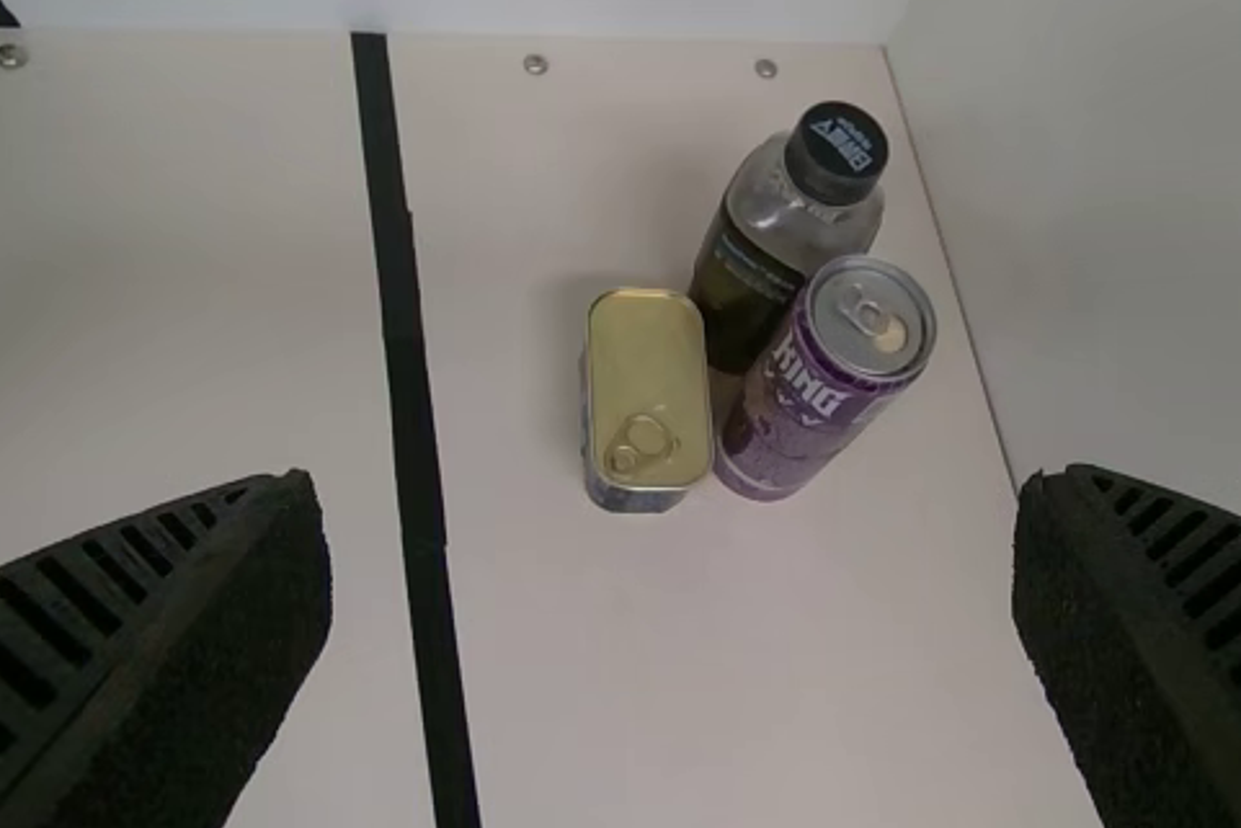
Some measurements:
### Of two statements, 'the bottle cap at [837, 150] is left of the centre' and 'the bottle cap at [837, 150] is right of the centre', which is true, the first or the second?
the second

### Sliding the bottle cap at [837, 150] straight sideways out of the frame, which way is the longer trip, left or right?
left

